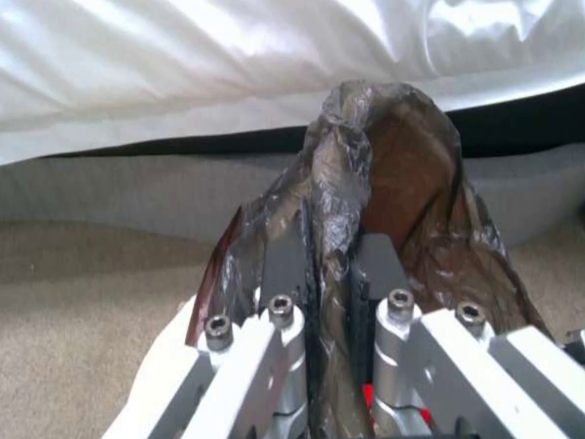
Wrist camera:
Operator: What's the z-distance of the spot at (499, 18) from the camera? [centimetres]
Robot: 38.6 cm
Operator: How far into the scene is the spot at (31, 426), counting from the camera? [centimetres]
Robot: 47.8 cm
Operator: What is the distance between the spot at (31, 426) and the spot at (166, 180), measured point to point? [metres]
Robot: 0.339 m
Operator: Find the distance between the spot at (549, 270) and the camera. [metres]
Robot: 0.725 m
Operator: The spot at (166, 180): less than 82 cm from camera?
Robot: yes
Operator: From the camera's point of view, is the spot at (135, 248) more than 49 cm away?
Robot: yes
